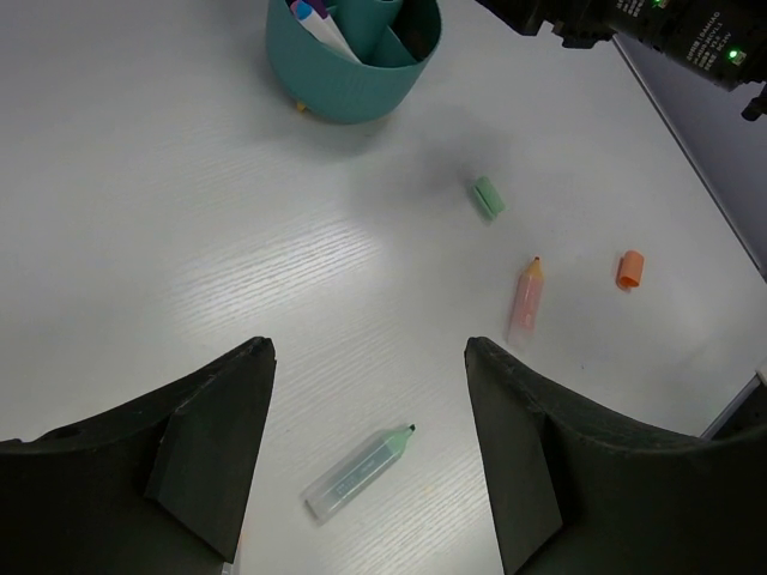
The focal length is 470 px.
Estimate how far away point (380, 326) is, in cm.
41.2
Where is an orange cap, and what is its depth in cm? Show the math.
Position in the image: (632, 264)
Endpoints: (627, 288), (634, 251)
Size in the image = √((634 − 627)² + (288 − 251)²) = 38 px
True size ≈ 4.5 cm
Depth = focal length × true size / size in the image = 470 × 4.5 / 38 = 55.7 cm
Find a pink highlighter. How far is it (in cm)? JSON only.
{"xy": [531, 280], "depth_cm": 47.5}
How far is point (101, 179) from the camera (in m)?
0.361
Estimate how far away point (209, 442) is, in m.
0.097
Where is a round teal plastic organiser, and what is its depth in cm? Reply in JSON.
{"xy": [344, 90], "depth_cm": 39.6}
